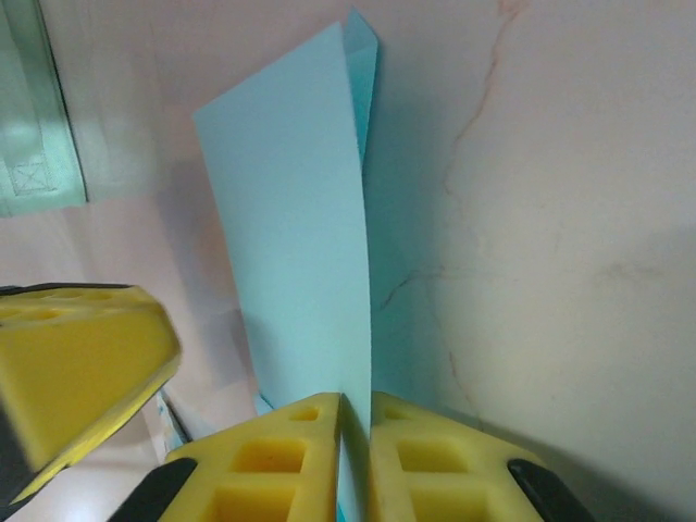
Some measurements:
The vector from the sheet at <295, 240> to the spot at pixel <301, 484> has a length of 72 mm.
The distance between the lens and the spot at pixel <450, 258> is 78 mm.
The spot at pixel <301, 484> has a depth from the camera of 58 mm.
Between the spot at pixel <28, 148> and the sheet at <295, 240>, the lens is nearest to the sheet at <295, 240>.
